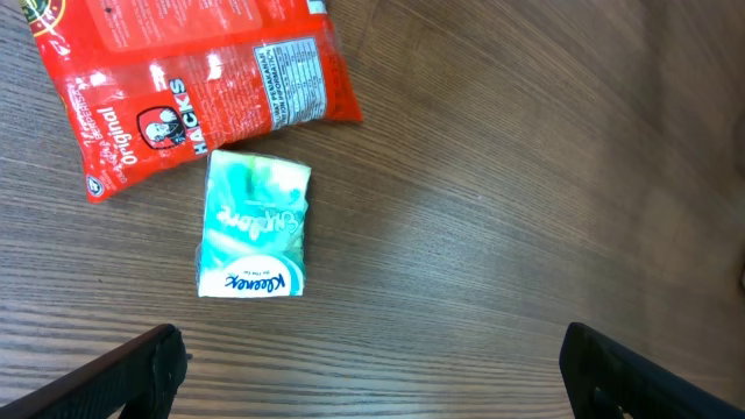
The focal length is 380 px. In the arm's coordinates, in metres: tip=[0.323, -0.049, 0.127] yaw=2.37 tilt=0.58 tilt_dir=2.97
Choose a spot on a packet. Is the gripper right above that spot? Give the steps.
Packet: at (252, 267)
Spot straight below the gripper: (268, 249)
Gap right in the image ≈ -0.009 m
Gap up in the image ≈ -0.008 m
Image right, in the arm's axes = (cos(yaw), sin(yaw)) = (cos(2.37), sin(2.37)) = (-0.717, 0.697)
Image up, in the arm's axes = (-sin(yaw), cos(yaw)) = (-0.697, -0.717)
Move = gap right · image right + gap up · image up = -0.009 · (-0.717, 0.697) + (-0.008) · (-0.697, -0.717) = (0.012, -0.001) m
Target = tip + move = (0.323, -0.049) + (0.012, -0.001) = (0.335, -0.050) m
Distance to move = √(0.012² + (-0.001)²) = 0.012 m
Lined up (within 0.02 m)? 0.012 < 0.02, so yes
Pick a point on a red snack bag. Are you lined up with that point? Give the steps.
Red snack bag: at (184, 75)
Spot straight below the gripper: (268, 249)
Gap right in the image ≈ -0.035 m
Gap up in the image ≈ 0.080 m
Image right, in the arm's axes = (cos(yaw), sin(yaw)) = (cos(2.37), sin(2.37)) = (-0.717, 0.697)
Image up, in the arm's axes = (-sin(yaw), cos(yaw)) = (-0.697, -0.717)
Move = gap right · image right + gap up · image up = -0.035 · (-0.717, 0.697) + 0.080 · (-0.697, -0.717) = (-0.031, -0.082) m
Target = tip + move = (0.323, -0.049) + (-0.031, -0.082) = (0.292, -0.131) m
Distance to move = √((-0.031)² + (-0.082)²) = 0.088 m
Lined up (within 0.02 m)? 0.088 ≥ 0.02, so no
